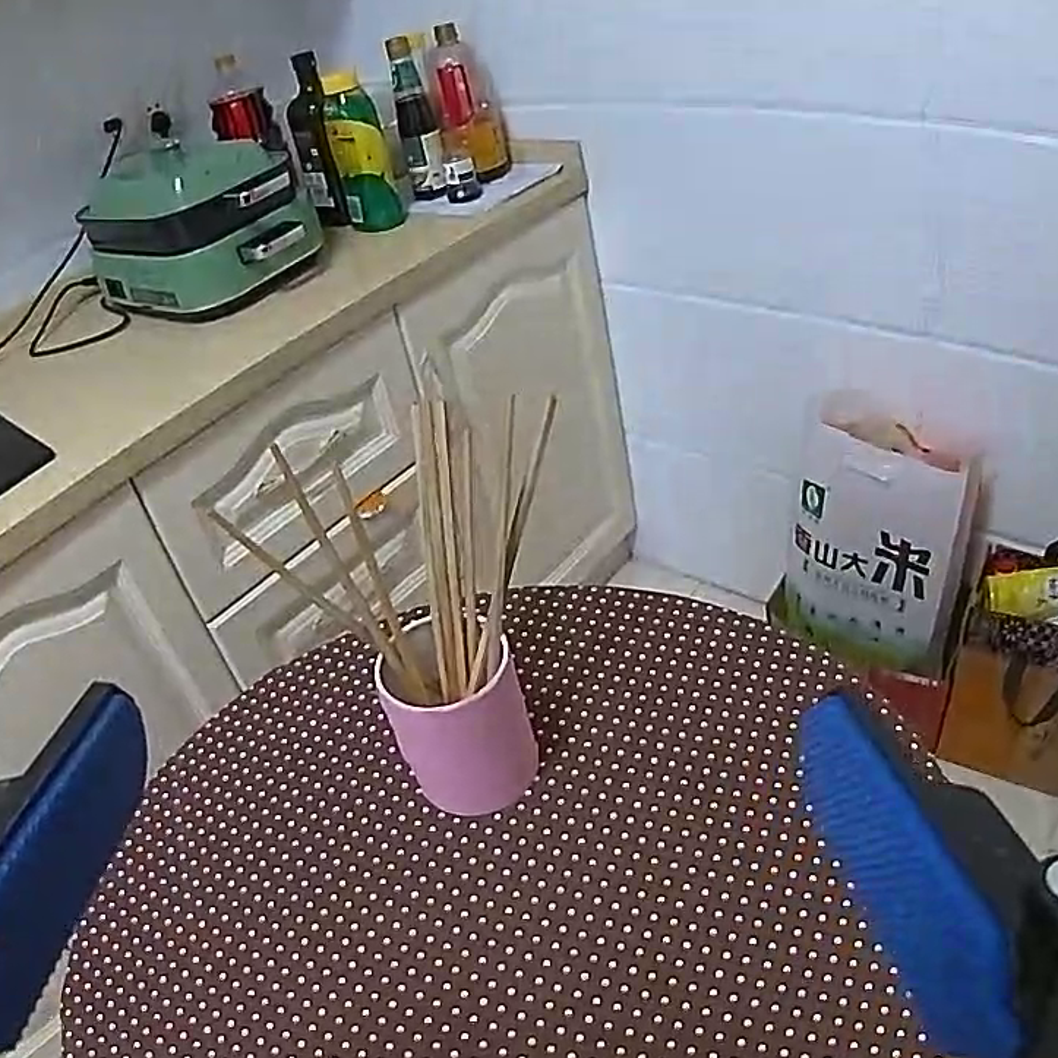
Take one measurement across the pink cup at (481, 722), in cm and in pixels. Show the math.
Real size ≈ 7.5 cm
Edge pixels: (398, 746), (528, 710)
Apparent size = √((528 - 398)² + (746 - 710)²) = 135 px
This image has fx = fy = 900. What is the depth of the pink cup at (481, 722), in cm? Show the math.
Distance from the camera = focal length · real size / apparent size = 900 · 7.5 / 135 = 50.0 cm
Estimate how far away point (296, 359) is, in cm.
97.2
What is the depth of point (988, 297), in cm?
93.0
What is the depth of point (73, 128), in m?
1.214
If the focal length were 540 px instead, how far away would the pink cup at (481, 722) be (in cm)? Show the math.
Distance from the camera = focal length · real size / apparent size = 540 · 7.5 / 135 = 30.0 cm
